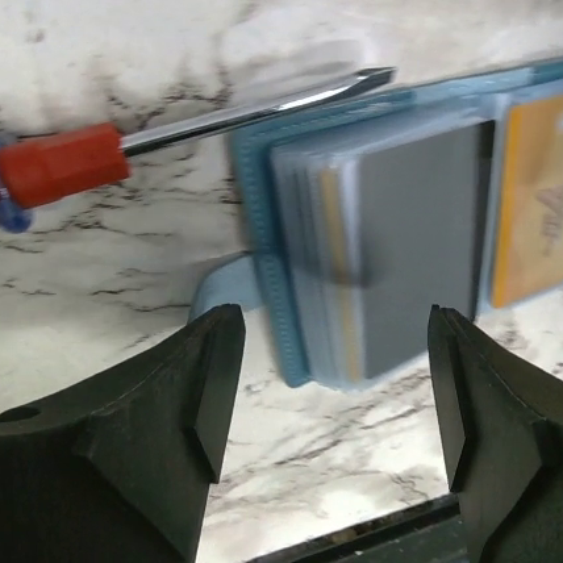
**If the golden-orange credit card at pixel 558,195 slid into the screwdriver at pixel 65,162, which way would the screwdriver at pixel 65,162 get knocked from the camera's view, left or right?**
left

**If I nudge the screwdriver at pixel 65,162 away from the golden-orange credit card at pixel 558,195, which way does it travel in the photo, right or left?**
left

